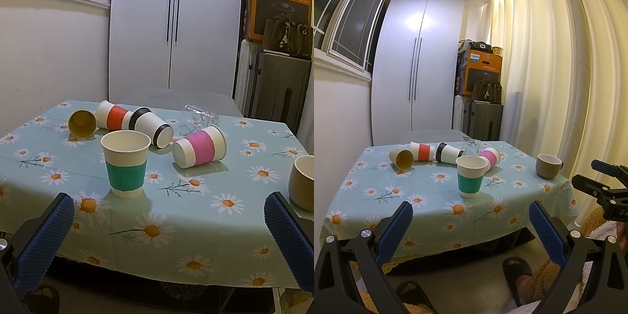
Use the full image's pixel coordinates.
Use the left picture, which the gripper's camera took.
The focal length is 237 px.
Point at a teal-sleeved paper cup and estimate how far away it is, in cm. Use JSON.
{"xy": [126, 164], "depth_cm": 33.0}
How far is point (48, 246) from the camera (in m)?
0.079
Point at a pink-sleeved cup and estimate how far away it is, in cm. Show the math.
Pixel: (200, 147)
Endpoints: (174, 161), (225, 138)
Size in the image = sqrt((225 - 174)^2 + (161 - 138)^2) = 56 px
Actual size ≈ 10.9 cm
Distance from the camera = focal length * actual size / size in the image = 237 * 10.9 / 56 = 46.1 cm
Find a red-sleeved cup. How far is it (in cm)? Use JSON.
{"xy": [113, 116], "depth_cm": 57.7}
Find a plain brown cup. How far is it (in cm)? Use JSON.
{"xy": [82, 123], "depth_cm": 55.7}
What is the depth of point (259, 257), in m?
0.316
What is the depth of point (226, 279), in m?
0.343
